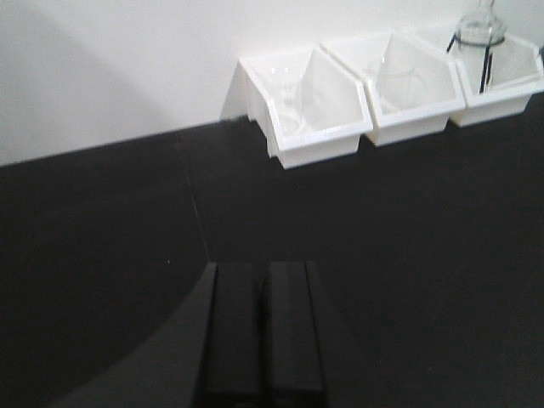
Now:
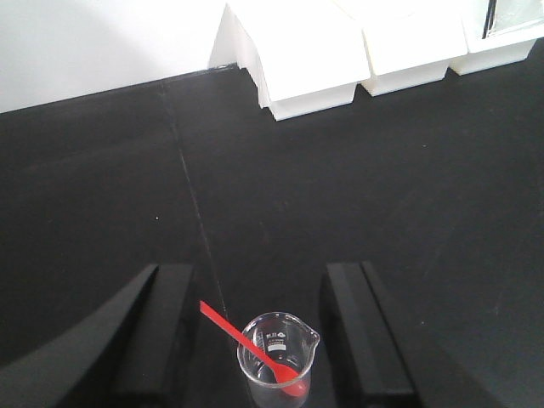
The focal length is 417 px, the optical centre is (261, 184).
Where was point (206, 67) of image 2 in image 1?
[218, 119]
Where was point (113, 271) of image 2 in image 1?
[124, 314]
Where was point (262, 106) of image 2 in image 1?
[270, 156]
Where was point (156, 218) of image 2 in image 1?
[168, 261]
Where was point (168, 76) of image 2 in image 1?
[182, 127]
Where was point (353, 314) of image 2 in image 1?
on the gripper
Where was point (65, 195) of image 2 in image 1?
[81, 239]
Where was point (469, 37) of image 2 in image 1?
[467, 92]
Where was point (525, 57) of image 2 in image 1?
[522, 111]
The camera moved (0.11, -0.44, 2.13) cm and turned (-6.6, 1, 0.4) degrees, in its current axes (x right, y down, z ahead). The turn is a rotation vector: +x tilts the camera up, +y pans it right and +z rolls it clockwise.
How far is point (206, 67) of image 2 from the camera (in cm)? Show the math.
Match in image 1: (218, 119)
Lens distortion: small
With the camera's turn undone = (218, 119) rotated by (6.6, -1, -0.4) degrees = (209, 69)
Shift in x = 209 - 206 = 3 px, too small to triangulate
Depth ≈ 78.1 cm
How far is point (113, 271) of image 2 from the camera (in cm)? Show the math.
Match in image 1: (124, 314)
Lens distortion: small
With the camera's turn undone = (124, 314) rotated by (6.6, -1, -0.4) degrees = (121, 264)
Shift in x = 121 - 113 = 8 px, too small to triangulate
Depth ≈ 46.8 cm
